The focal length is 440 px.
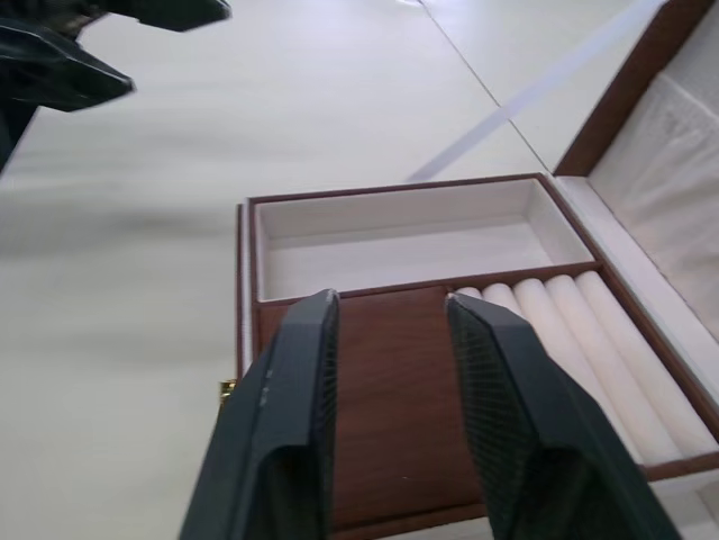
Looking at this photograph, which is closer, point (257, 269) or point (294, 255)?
point (257, 269)

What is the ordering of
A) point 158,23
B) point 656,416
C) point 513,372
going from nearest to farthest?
point 513,372
point 656,416
point 158,23

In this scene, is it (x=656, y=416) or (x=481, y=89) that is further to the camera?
(x=481, y=89)

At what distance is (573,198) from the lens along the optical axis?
0.23 m

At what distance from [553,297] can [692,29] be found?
132mm

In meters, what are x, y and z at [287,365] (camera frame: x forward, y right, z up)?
(0.067, -0.011, -0.014)

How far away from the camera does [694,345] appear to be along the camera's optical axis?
0.562 feet

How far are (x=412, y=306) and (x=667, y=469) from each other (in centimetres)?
9.7

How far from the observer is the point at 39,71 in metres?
0.15

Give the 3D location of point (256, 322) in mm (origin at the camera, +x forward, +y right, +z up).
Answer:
(164, -38, -19)

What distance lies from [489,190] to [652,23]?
0.323ft

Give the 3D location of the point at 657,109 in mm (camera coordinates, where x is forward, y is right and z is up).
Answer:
(202, 141, 76)

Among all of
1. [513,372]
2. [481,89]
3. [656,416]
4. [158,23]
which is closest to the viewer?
[513,372]

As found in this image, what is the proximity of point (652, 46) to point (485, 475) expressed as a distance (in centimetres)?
21.0

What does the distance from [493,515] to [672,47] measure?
0.718 feet

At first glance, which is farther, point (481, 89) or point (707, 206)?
point (481, 89)

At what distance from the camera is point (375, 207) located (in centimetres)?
22.5

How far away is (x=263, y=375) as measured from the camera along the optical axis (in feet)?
0.22

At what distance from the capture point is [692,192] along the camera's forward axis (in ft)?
0.61

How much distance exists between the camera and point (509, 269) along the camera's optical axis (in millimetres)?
233

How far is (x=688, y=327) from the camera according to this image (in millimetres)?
177

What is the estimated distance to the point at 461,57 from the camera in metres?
0.46

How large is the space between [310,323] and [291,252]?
15.6 centimetres
